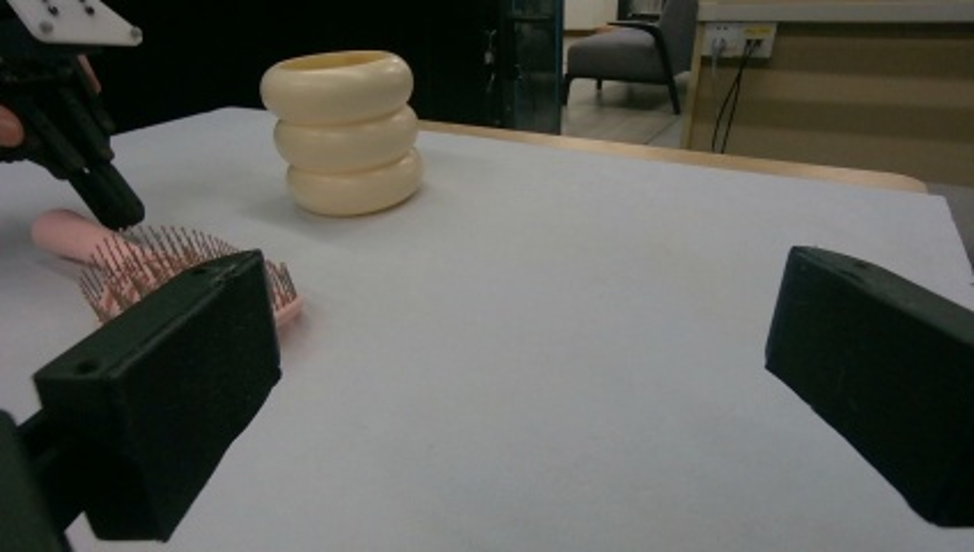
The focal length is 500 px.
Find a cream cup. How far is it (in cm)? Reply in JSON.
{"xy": [341, 132], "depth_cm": 33.0}
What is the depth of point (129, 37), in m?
0.30
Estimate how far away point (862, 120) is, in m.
1.25
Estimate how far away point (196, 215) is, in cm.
38.5
